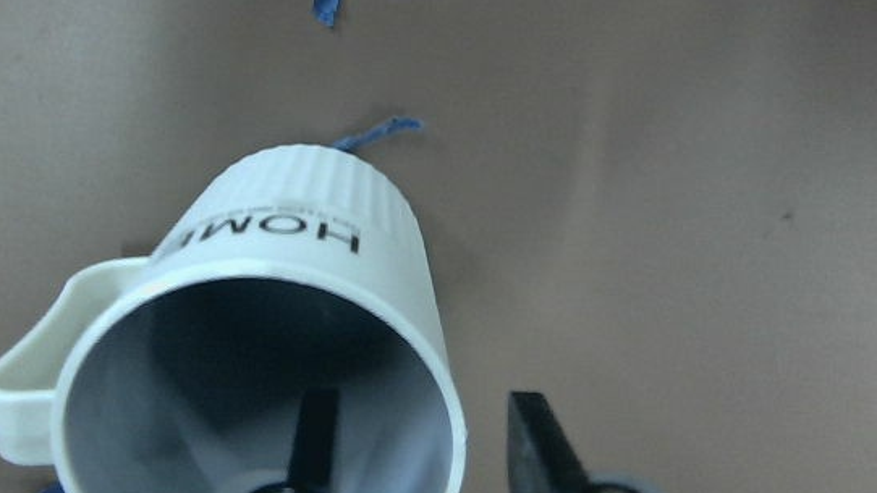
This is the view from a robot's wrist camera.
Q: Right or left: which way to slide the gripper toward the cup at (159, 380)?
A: left
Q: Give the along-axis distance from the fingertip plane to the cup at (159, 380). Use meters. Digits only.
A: 0.036
